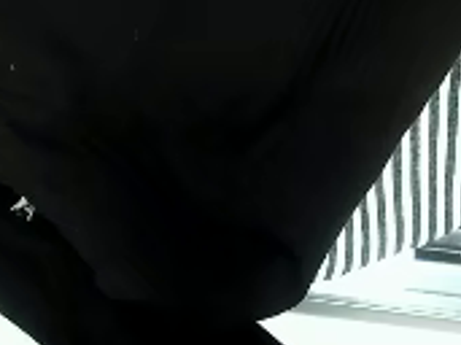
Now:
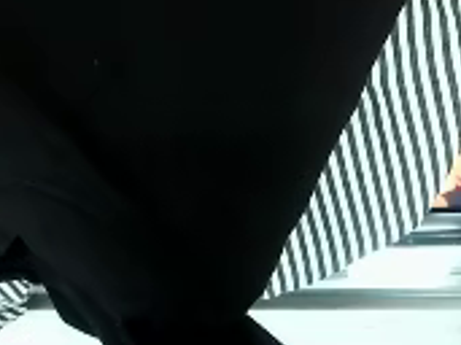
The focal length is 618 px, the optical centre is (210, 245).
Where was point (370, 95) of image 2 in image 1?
[447, 80]
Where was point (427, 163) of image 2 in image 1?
out of view
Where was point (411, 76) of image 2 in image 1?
out of view
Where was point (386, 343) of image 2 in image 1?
out of view
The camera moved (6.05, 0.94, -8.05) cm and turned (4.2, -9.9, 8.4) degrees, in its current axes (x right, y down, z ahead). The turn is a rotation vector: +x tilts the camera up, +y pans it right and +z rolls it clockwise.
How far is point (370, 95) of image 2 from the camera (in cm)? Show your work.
In image 1: (447, 80)
Lens distortion: small
Without the rotation = (447, 80) rotated by (-4.2, 9.9, -8.4) degrees = (547, 73)
Parallax in x = 547 - 370 = 177 px
Pixels from centre = 547 - 210 = 337 px
Depth = (focal length · move right - pixels from centre · move ahead) / parallax = (618 · 6.05 - 337 · (-8.05)) / 177 = (3738.9 - (-2712.85)) / 177 = 6451.75 / 177 = 36.5 cm
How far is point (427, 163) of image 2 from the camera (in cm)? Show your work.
In image 1: out of view, so can't triangulate
Depth ≈ 38.1 cm
